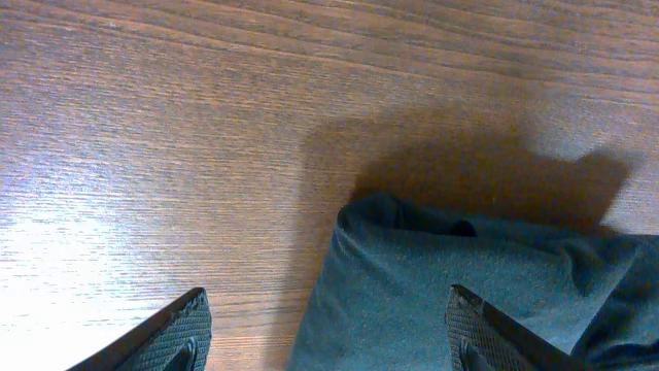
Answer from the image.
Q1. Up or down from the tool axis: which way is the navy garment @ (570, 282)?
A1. down

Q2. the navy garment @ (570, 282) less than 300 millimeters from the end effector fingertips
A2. yes

